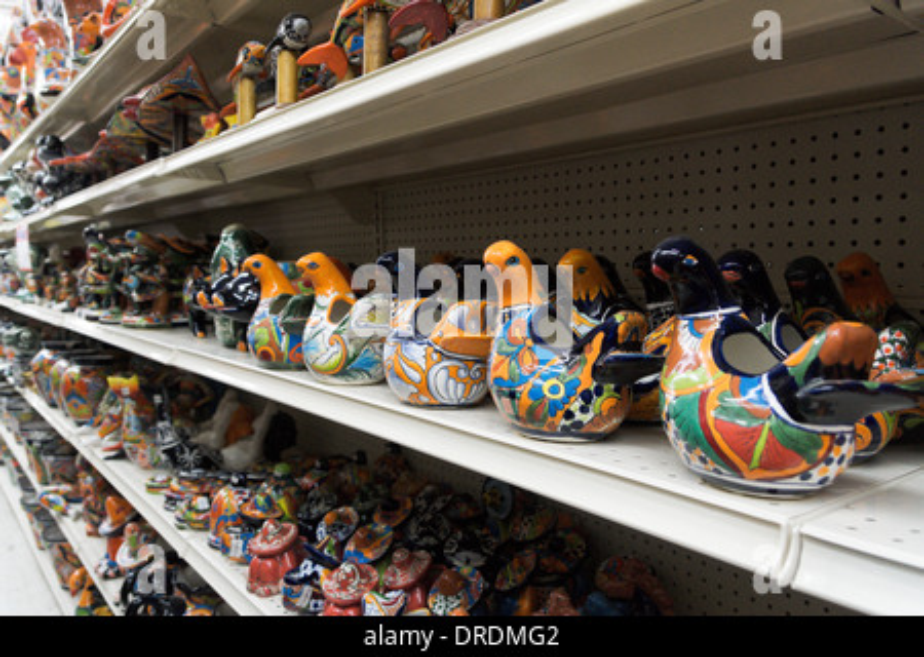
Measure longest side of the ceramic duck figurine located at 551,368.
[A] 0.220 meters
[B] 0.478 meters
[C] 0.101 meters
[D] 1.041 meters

A

